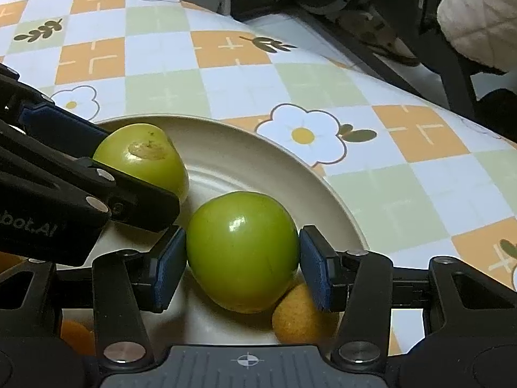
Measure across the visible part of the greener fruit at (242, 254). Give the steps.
True span: about 4.4 cm
Edges: (242, 191), (242, 312)
Span in pixels = 312 - 191 = 121 px
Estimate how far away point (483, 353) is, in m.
0.048
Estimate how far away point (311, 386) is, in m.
0.049
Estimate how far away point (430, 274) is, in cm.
8.5
